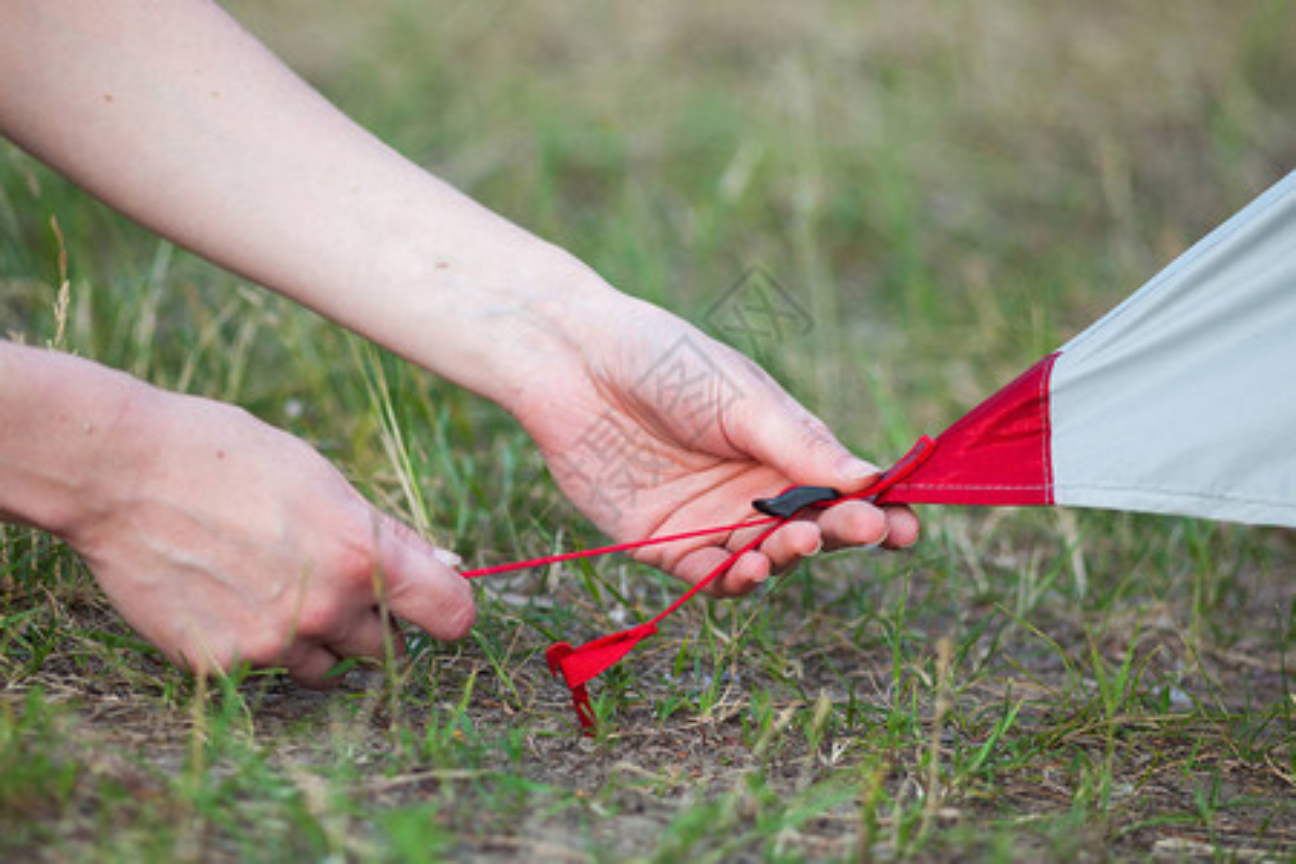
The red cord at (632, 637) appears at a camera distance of 0.820 m.
